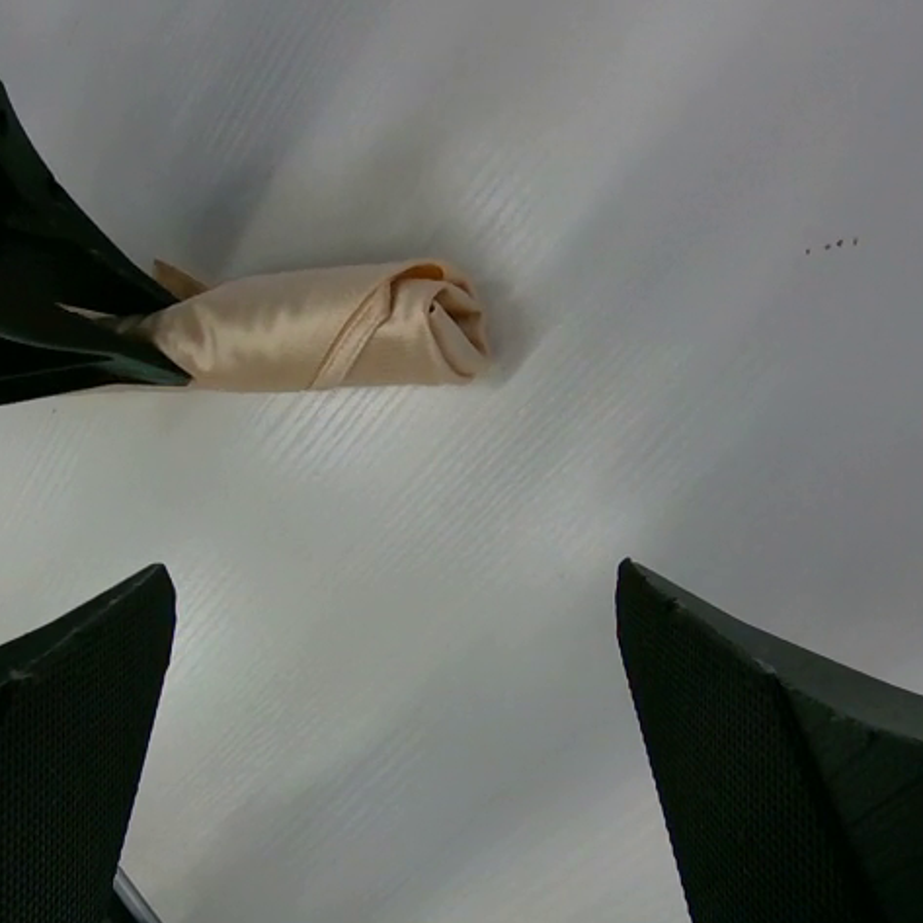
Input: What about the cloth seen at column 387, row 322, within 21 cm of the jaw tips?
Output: yes
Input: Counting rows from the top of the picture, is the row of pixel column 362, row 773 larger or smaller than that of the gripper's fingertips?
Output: larger
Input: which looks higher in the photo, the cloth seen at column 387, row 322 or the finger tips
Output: the cloth seen at column 387, row 322
